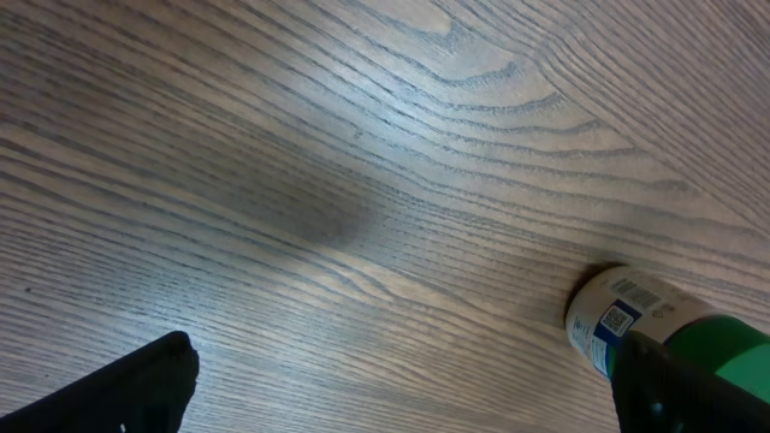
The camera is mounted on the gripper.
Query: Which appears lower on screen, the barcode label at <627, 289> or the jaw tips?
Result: the jaw tips
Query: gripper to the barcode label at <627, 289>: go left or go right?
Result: right
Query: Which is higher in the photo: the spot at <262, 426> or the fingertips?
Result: the fingertips
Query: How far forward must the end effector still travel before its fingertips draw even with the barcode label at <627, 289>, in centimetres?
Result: 10.9
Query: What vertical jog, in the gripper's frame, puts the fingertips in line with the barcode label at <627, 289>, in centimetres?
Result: down 6.1
